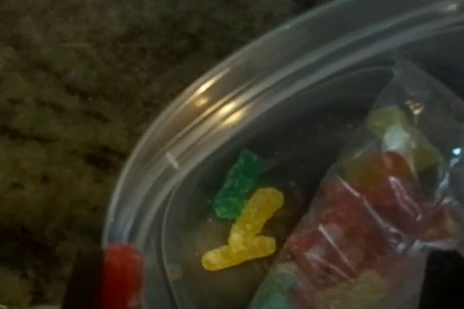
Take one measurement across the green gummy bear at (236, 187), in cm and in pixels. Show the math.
Actual size ~ 2.9 cm
Endpoints: (216, 217), (258, 156)
Size in the image = sqrt((258 - 216)**2 + (217 - 156)**2) = 74 px
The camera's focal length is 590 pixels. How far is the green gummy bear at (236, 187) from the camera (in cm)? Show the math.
Depth = focal length * actual size / size in the image = 590 * 2.9 / 74 = 23.1 cm
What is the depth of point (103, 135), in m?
0.235
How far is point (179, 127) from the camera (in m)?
0.152
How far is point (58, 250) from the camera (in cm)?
24.5
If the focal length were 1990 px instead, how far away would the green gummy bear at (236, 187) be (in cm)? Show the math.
Depth = focal length * actual size / size in the image = 1990 * 2.9 / 74 = 78.0 cm
